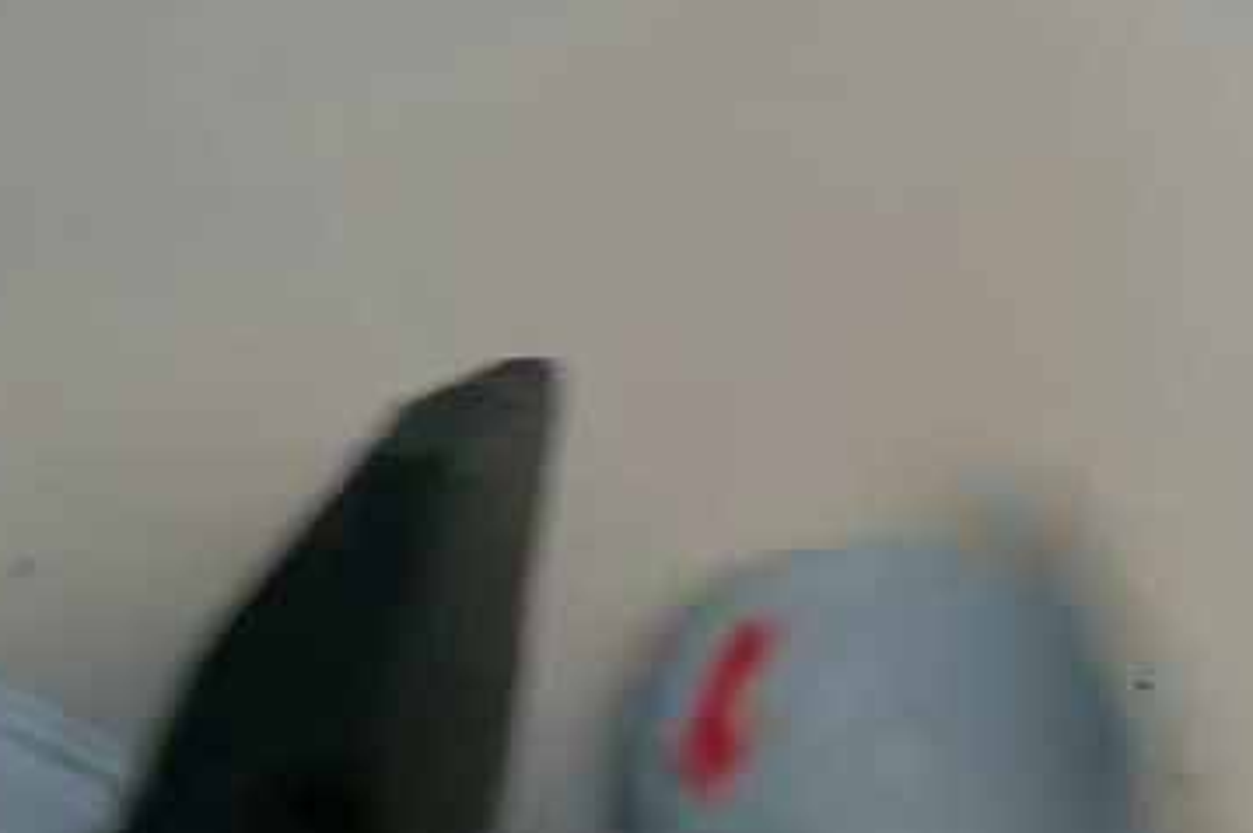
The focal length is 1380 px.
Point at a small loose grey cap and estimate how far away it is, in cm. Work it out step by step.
Pixel: (883, 726)
Edge pixels: (614, 726), (1139, 740)
Span in the image = √((1139 − 614)² + (740 − 726)²) = 525 px
Actual span ≈ 5.9 cm
Depth = focal length × actual span / span in the image = 1380 × 5.9 / 525 = 15.5 cm
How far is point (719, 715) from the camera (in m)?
0.154
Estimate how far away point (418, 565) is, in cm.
9.8
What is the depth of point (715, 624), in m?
0.163
